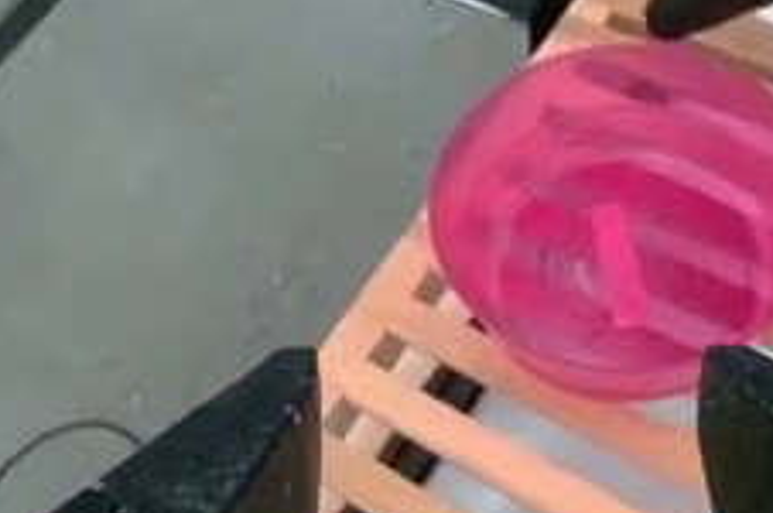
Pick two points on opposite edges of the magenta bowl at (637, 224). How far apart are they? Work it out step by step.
True size: about 11.7 cm
Opposite edges: (490, 334), (771, 89)
Apparent size = sqrt((771 - 490)^2 + (334 - 89)^2) = 373 px
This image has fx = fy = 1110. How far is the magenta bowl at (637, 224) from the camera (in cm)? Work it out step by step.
Distance from the camera = focal length * true size / apparent size = 1110 * 11.7 / 373 = 34.8 cm
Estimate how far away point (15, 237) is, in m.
1.709
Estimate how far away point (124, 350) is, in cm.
156.1
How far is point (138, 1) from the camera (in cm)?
194.0
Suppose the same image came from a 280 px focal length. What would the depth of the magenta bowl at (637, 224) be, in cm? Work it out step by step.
Distance from the camera = focal length * true size / apparent size = 280 * 11.7 / 373 = 8.8 cm
